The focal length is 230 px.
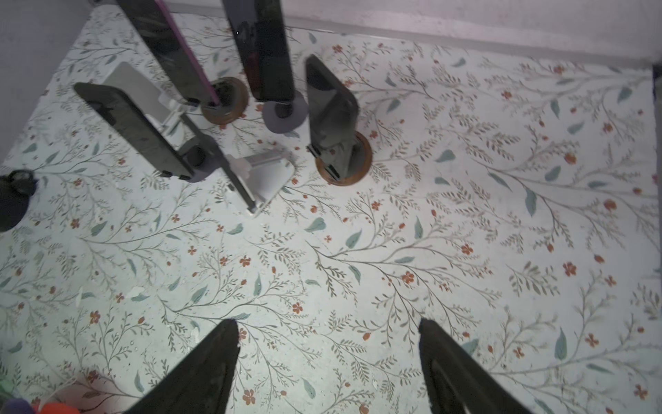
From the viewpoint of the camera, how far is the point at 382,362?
303 millimetres

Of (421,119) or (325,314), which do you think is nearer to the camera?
(325,314)

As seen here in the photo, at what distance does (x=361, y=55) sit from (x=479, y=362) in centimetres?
48.0

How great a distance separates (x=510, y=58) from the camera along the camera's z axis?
1.281ft

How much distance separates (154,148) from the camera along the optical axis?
1.038 feet

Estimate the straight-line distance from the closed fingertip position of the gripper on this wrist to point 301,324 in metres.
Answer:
0.261

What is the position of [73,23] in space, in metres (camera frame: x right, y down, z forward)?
(-0.633, -0.411, 0.573)

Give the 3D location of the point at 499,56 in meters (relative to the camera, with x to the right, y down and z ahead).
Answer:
(0.291, -0.231, 0.394)

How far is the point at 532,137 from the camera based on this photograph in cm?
35.4

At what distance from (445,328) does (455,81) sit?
36.4 cm

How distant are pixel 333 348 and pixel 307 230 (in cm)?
15.7

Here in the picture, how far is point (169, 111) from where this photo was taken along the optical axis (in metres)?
0.426

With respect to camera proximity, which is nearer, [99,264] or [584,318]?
[584,318]

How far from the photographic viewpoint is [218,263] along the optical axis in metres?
0.363

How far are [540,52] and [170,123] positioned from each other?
666 millimetres

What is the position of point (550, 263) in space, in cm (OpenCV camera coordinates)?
(29.8, 7.9, 31.0)

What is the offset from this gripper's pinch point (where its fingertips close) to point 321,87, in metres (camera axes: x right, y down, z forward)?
(-0.006, -0.149, 0.120)

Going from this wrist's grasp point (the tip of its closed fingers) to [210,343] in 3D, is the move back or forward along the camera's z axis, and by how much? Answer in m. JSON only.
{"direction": "back", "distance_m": 0.018}

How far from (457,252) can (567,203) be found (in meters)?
0.168

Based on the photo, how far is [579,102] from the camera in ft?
1.176

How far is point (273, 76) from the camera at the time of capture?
0.327 m

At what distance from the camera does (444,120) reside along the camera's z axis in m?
0.377

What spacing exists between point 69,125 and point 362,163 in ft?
1.957

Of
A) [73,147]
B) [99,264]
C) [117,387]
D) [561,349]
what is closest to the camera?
[561,349]

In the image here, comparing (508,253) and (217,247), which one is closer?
(508,253)

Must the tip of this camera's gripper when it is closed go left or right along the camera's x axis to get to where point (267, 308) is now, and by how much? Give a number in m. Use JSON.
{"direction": "left", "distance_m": 0.088}

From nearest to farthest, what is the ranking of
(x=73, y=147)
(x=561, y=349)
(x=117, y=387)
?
(x=561, y=349)
(x=117, y=387)
(x=73, y=147)
